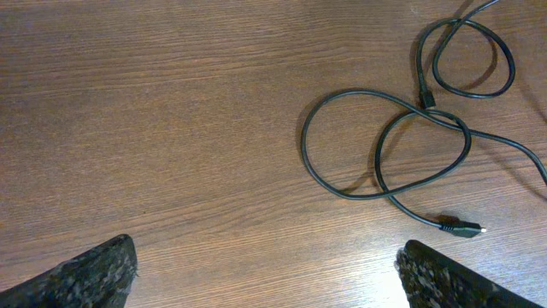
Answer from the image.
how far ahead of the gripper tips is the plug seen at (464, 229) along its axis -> ~17.8 cm.
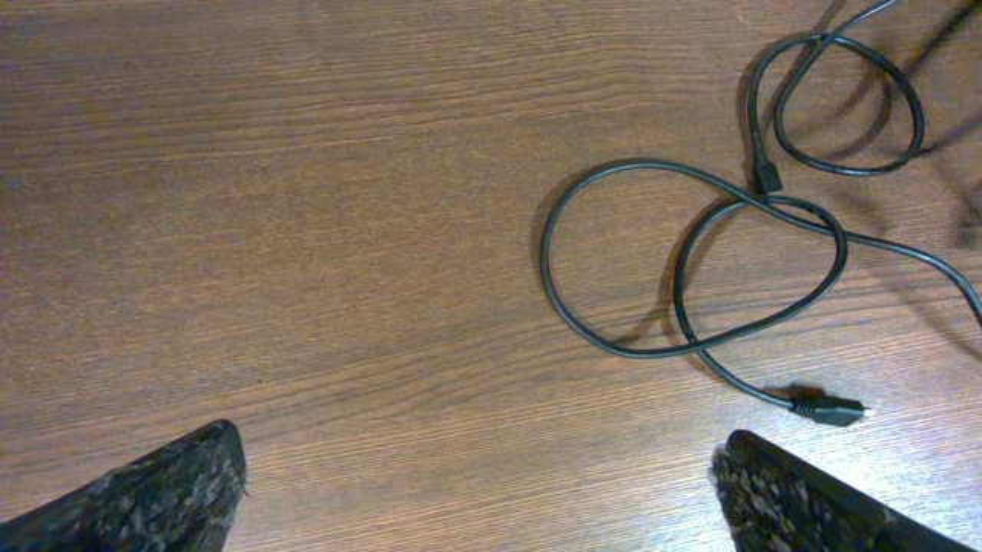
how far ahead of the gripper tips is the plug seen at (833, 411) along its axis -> ~17.9 cm.
